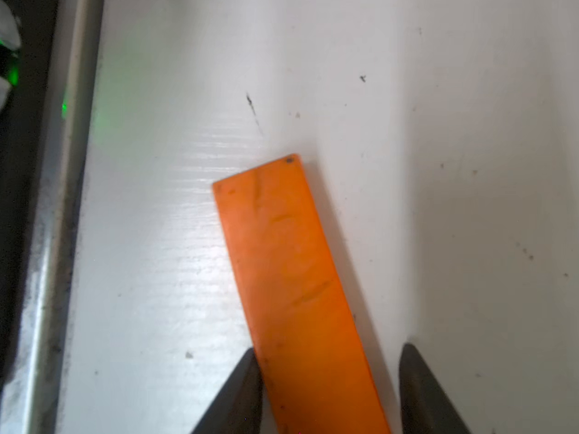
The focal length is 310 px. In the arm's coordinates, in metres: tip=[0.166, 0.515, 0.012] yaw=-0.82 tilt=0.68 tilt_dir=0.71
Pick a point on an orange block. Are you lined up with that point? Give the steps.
Orange block: pixel (294, 292)
Going straight down, the gripper lands at: (323, 368)
Gap right in the image: about -0.009 m
Gap up in the image: about 0.022 m
Image right, in the arm's axes = (cos(yaw), sin(yaw)) = (cos(-0.82), sin(-0.82)) = (0.682, -0.731)
Image up, in the arm's axes = (-sin(yaw), cos(yaw)) = (0.731, 0.682)
Move = gap right * image right + gap up * image up = -0.009 * (0.682, -0.731) + 0.022 * (0.731, 0.682) = (0.010, 0.022) m
Target = tip + move = (0.166, 0.515) + (0.010, 0.022) = (0.176, 0.537) m
Length of the move = sqrt(0.010^2 + 0.022^2) = 0.024 m
Lined up (within 0.02 m)? 0.024 >= 0.02, so no
